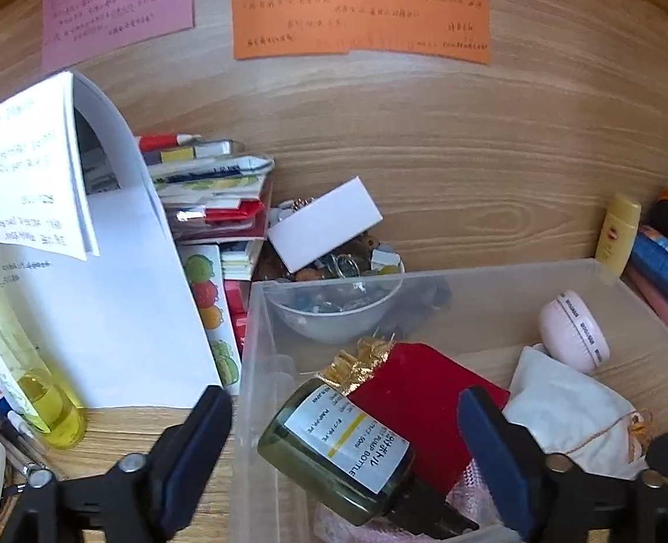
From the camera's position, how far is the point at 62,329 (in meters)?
0.18

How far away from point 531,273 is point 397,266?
0.09 metres

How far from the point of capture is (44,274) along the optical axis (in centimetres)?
16.2

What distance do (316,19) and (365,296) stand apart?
19.8 centimetres

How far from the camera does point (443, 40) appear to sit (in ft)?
0.73

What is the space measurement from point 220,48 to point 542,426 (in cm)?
30.7

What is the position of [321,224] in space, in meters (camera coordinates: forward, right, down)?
(0.221, -0.008, -0.029)

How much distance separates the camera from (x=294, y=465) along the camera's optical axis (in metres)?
0.11

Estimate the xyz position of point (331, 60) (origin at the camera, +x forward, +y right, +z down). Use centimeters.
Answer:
(22.9, -0.3, -15.3)

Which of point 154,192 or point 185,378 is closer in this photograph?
point 154,192

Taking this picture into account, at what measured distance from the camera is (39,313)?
172 mm

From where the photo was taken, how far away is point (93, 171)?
0.420 feet

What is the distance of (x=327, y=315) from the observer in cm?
21.6

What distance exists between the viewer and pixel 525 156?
0.28 m

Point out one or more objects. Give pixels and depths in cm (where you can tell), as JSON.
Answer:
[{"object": "dark green pump bottle", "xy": [339, 459], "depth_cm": 10.8}, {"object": "red velvet pouch", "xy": [418, 404], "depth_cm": 15.2}, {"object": "clear plastic bin", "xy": [462, 282]}]

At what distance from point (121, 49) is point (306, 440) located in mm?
288

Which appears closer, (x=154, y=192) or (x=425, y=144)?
(x=154, y=192)
